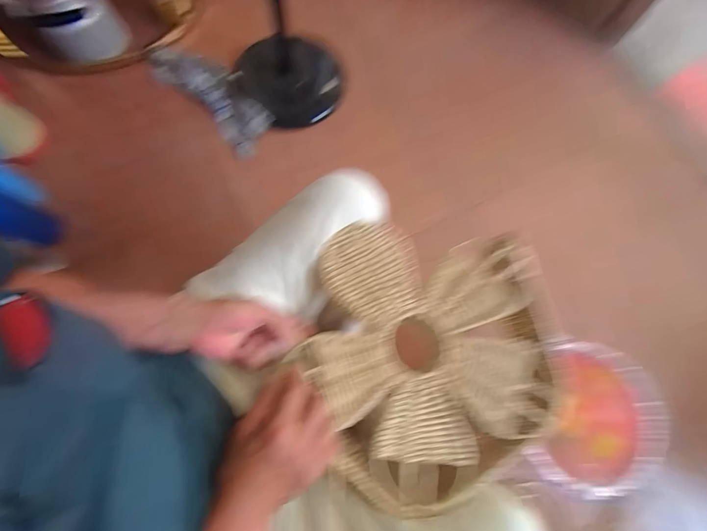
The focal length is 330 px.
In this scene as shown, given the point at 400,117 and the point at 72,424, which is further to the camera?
the point at 400,117

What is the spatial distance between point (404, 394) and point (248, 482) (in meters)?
0.19

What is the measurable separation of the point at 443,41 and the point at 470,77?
17.3 cm

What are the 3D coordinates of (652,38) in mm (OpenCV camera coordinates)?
(1655, -1257, 1803)

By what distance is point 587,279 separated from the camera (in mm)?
927

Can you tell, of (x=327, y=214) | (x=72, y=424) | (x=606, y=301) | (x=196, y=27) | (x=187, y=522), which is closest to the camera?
(x=72, y=424)

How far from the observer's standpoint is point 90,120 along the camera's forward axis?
1019 mm

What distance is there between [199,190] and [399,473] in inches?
36.71

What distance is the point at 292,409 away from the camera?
34.2 cm

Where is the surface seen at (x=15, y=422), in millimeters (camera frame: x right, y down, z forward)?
(-205, 96, 198)

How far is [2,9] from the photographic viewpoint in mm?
869

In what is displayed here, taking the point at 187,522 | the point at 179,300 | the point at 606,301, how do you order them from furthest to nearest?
the point at 606,301, the point at 179,300, the point at 187,522

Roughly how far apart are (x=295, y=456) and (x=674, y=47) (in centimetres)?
270.7

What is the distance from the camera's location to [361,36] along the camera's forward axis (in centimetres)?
131.0

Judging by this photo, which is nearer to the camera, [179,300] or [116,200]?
[179,300]

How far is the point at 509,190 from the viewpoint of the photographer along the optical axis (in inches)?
37.25

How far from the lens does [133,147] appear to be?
98.4cm

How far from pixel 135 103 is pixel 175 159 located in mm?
252

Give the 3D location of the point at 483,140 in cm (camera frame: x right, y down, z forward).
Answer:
(43.0, -41.3, 107.6)

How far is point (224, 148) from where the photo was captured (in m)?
0.99

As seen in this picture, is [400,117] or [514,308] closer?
[514,308]

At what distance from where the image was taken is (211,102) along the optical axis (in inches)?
38.48

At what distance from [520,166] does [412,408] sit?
2.835ft
